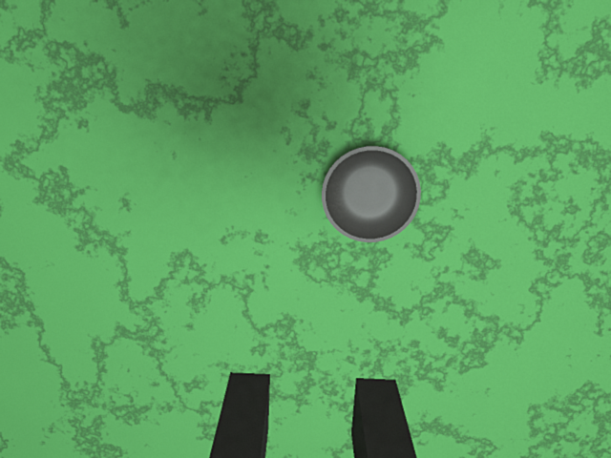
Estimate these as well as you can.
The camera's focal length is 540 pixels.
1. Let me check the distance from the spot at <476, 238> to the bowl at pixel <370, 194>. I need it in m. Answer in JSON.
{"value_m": 0.099}
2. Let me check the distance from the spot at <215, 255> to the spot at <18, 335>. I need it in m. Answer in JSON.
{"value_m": 0.202}
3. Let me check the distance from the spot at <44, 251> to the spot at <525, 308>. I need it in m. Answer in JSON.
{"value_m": 0.423}
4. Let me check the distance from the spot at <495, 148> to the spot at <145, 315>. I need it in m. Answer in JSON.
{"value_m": 0.333}
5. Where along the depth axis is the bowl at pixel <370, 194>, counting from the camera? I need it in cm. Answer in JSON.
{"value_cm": 44.0}
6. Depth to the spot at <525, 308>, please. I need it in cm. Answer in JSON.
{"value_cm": 47.1}
